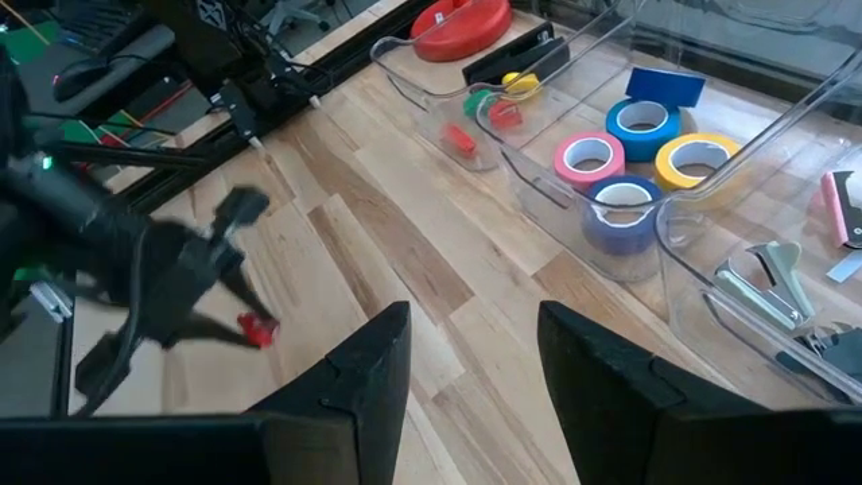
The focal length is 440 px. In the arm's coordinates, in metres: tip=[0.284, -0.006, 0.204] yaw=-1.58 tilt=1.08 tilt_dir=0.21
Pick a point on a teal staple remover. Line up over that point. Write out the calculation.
Teal staple remover: pixel (779, 303)
Going straight down, the gripper lands at: (589, 481)
Offset right in the image ~ 0.138 m
Offset up in the image ~ 0.088 m
Image right, in the arm's axes = (cos(yaw), sin(yaw)) = (cos(-1.58), sin(-1.58)) = (-0.009, -1.000)
Image up, in the arm's axes = (-sin(yaw), cos(yaw)) = (1.000, -0.009)
Move = offset right * image right + offset up * image up = 0.138 * (-0.009, -1.000) + 0.088 * (1.000, -0.009) = (0.087, -0.139) m
Target = tip + move = (0.284, -0.006) + (0.087, -0.139) = (0.371, -0.145) m
Length of the move = sqrt(0.087**2 + (-0.139)**2) = 0.164 m
Already lined up (within 0.02 m)? 0.164 >= 0.02, so no
